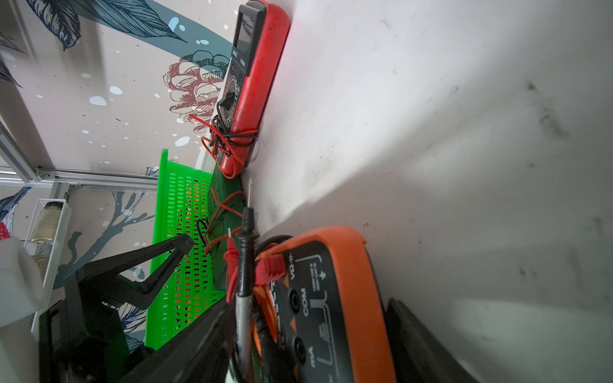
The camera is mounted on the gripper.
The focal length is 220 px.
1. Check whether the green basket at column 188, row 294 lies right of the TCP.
No
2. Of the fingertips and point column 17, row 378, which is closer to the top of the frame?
The fingertips
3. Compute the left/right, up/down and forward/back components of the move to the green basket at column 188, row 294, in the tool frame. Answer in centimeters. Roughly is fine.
Left: 16 centimeters / down: 16 centimeters / forward: 13 centimeters
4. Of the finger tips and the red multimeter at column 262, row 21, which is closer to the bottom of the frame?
The finger tips
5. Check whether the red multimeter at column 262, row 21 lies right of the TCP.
No
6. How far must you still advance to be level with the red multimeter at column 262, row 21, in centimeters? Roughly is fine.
Approx. 19 centimeters
